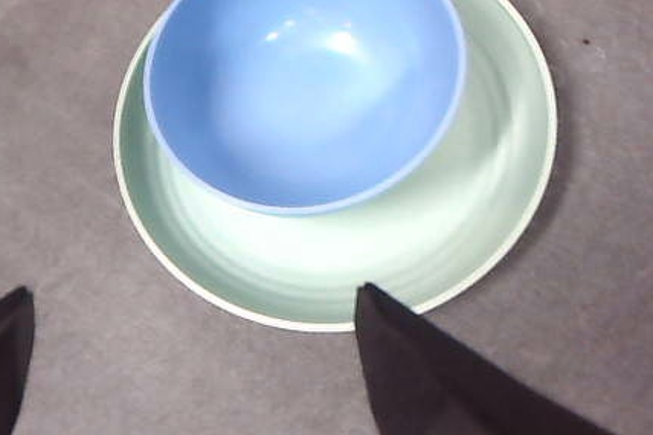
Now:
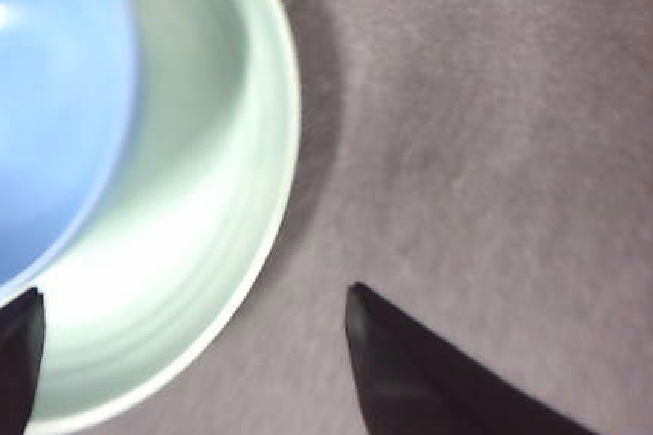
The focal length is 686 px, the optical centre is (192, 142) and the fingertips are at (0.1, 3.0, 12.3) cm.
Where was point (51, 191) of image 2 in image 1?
[323, 171]
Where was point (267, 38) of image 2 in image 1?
[531, 120]
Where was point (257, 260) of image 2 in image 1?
[476, 271]
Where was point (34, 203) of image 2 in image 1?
[308, 174]
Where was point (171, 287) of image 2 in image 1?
[391, 270]
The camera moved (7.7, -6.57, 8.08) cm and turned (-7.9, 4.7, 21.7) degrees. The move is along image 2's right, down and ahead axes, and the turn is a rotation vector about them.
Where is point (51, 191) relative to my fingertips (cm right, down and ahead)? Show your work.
Same point in image 1: (323, 171)
Lens distortion: small
With the camera's turn undone = (323, 171) rotated by (7.9, -4.7, -21.7) degrees = (251, 39)
Shift in x = 251 − 51 = 200 px
Pixels from centre = 251 − 192 = 59 px
Depth = (focal length × move right − pixels from centre × move ahead) / shift = (686 × 7.7 − 59 × 8.08) / 200 = (5282.2 − 476.72) / 200 = 4805.48 / 200 = 24.0 cm
Right of the camera = (x − centre x) × depth / focal length = (51 − 192) × 24.0 / 686 = -4.9 cm
Down from the camera = (y − centre y) × depth / focal length = (191 − 142) × 24.0 / 686 = 1.7 cm
Offset = (right, down, depth) − fingertips = (-4.9, 1.7, 24.0) − (0.1, 3.0, 12.3) = (-5.0, -1.3, 11.7) cm
Between the fingers? no
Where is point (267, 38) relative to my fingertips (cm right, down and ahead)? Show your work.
Same point in image 1: (531, 120)
Lens distortion: small
With the camera's turn undone = (531, 120) rotated by (7.9, -4.7, -21.7) degrees = (423, -84)
Shift in x = 423 − 267 = 156 px
Pixels from centre = 423 − 192 = 231 px
Depth = (focal length × move right − pixels from centre × move ahead) / shift = (686 × 7.7 − 231 × 8.08) / 156 = (5282.2 − 1866.48) / 156 = 3415.72 / 156 = 21.9 cm
Right of the camera = (x − centre x) × depth / focal length = (267 − 192) × 21.9 / 686 = 2.4 cm
Down from the camera = (y − centre y) × depth / focal length = (38 − 142) × 21.9 / 686 = -3.3 cm
Offset = (right, down, depth) − fingertips = (2.4, -3.3, 21.9) − (0.1, 3.0, 12.3) = (2.3, -6.3, 9.6) cm
Between the fingers? no
